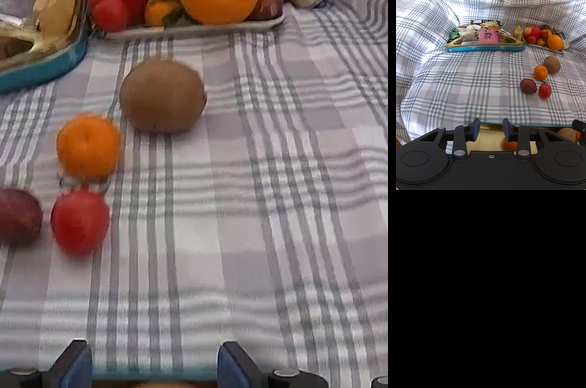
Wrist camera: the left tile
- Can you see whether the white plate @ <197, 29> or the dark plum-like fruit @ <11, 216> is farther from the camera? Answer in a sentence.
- Between the white plate @ <197, 29> and the dark plum-like fruit @ <11, 216>, the one lying at greater depth is the white plate.
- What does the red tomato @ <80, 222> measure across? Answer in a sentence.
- The red tomato @ <80, 222> measures 34 millimeters across.
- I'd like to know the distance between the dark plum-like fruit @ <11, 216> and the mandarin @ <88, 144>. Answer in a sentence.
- From the dark plum-like fruit @ <11, 216> to the mandarin @ <88, 144> it is 68 millimeters.
